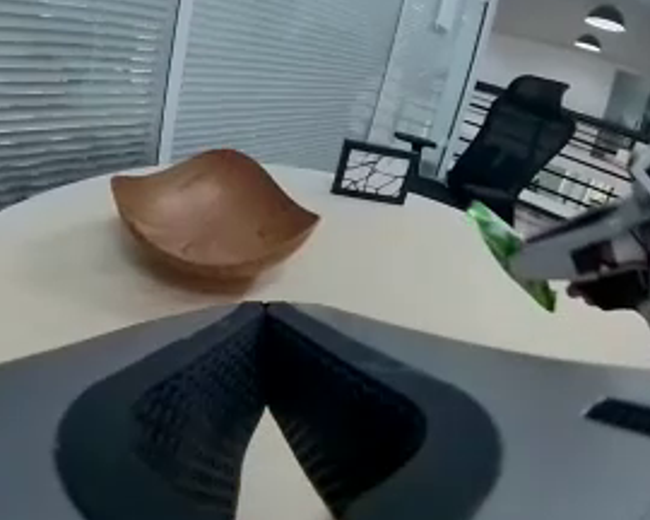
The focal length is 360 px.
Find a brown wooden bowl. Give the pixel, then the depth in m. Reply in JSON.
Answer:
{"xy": [213, 220], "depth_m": 0.472}

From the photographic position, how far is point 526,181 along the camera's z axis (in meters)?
1.515

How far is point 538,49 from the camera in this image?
10.140 ft

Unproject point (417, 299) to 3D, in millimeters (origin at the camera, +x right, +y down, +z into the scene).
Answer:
(118, 53, 487)

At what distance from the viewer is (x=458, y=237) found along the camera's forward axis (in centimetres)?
67.7

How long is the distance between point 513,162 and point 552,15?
8.557ft

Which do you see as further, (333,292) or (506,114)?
(506,114)

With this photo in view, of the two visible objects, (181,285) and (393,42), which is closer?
(181,285)

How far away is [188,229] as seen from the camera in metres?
0.448

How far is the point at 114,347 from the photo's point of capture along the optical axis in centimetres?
7.7

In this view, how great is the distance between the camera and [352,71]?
119.7 cm

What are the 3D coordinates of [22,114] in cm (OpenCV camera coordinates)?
(-50.7, -21.0, 44.7)

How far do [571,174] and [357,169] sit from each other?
3838 millimetres

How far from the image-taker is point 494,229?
1.026 ft

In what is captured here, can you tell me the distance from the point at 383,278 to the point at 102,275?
34.8 centimetres

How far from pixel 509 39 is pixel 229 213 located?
397.3cm

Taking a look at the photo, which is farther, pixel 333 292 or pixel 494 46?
pixel 494 46

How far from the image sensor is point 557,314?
0.530 m
